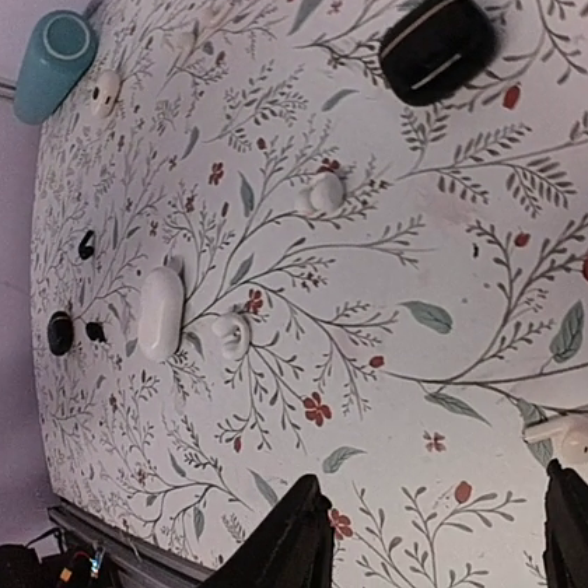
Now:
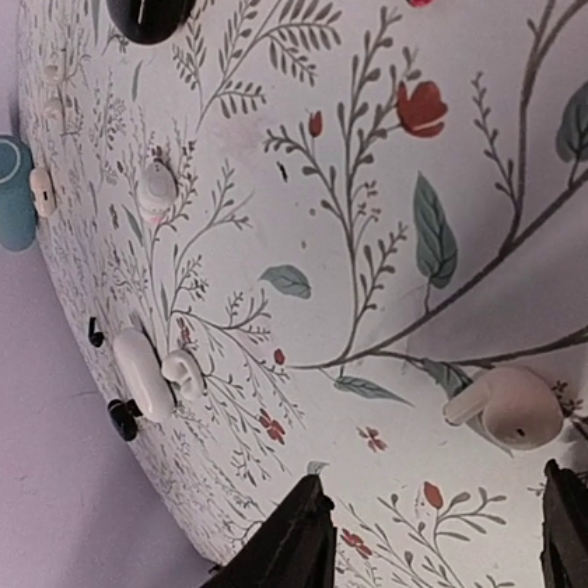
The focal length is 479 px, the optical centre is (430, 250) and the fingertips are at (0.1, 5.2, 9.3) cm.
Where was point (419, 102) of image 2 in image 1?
out of view
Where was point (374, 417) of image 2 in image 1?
[448, 427]
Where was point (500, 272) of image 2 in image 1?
out of view
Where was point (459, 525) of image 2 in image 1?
[471, 518]
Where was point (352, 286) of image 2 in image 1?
[491, 340]
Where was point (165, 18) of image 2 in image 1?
[426, 94]
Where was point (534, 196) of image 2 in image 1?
out of view
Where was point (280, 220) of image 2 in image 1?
[451, 277]
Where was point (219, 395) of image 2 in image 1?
[259, 366]
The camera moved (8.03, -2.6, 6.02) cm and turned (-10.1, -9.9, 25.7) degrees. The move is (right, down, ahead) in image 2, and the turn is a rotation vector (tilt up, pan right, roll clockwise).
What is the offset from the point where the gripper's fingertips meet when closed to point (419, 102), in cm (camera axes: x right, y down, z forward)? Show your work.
Match in image 1: out of view, so can't triangulate
Estimated depth ≈ 9.0 cm
Right of the camera = (x - centre x) × depth / focal length = (419 - 430) × 9.0 / 479 = -0.2 cm
Down from the camera = (y - centre y) × depth / focal length = (102 - 250) × 9.0 / 479 = -2.8 cm
From the fingertips = (right, down, depth) - fingertips = (-0.2, -2.8, 9.0) - (0.1, 5.2, 9.3) = (-0.3, -8.0, -0.3) cm
Between the fingers? no
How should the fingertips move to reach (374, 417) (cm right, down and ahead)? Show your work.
Match in image 1: (448, 427)
Lens distortion: small
With the camera's turn undone = (448, 427) rotated by (10.1, 9.9, -25.7) degrees = (584, 300)
Parallax in x = 584 - 374 = 210 px
Pixels from centre = 584 - 430 = 154 px
Depth = (focal length × move right - pixels from centre × move ahead) / parallax = (479 × 8.03 - 154 × 6.02) / 210 = (3846.37 - 927.08) / 210 = 2919.29 / 210 = 13.9 cm
Right of the camera ≈ -1.7 cm
Down from the camera ≈ 5.1 cm
From the fingertips = (right, down, depth) - fingertips = (-1.7, 5.1, 13.9) - (0.1, 5.2, 9.3) = (-1.8, -0.1, 4.6) cm
Between the fingers? no
